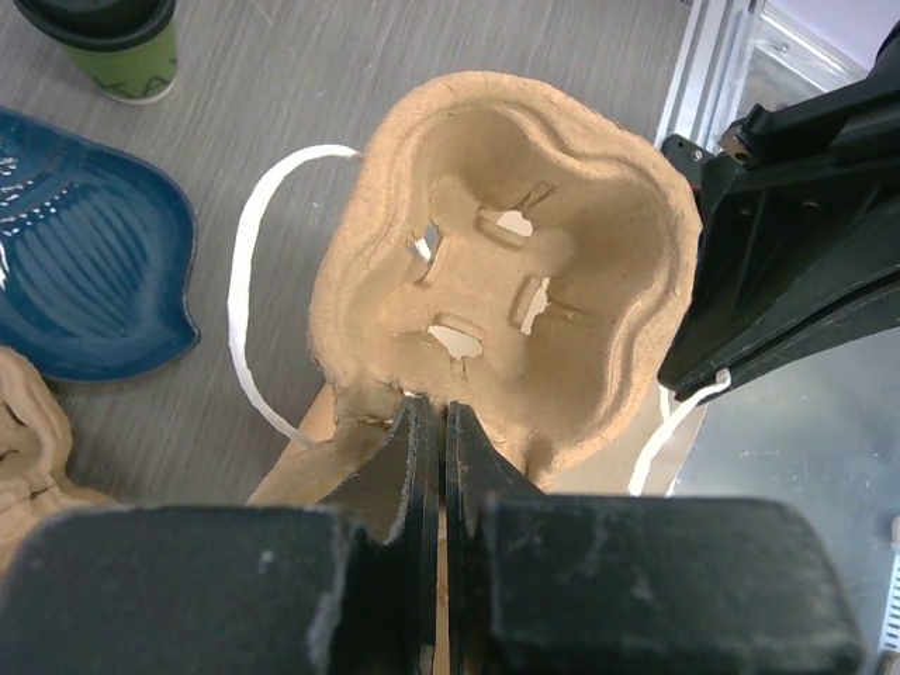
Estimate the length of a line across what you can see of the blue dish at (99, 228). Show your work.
Real size ≈ 16.6 cm
Edges: (99, 145), (99, 381)
Size in pixels = 381 − 145 = 236 px
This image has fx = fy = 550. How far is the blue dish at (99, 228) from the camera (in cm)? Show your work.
Distance from the camera = focal length × real size ÷ size in pixels = 550 × 16.6 ÷ 236 = 38.7 cm
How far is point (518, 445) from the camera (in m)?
0.173
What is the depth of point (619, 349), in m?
0.173
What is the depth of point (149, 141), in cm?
42.1
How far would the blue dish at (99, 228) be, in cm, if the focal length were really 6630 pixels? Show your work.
Distance from the camera = focal length × real size ÷ size in pixels = 6630 × 16.6 ÷ 236 = 466.3 cm
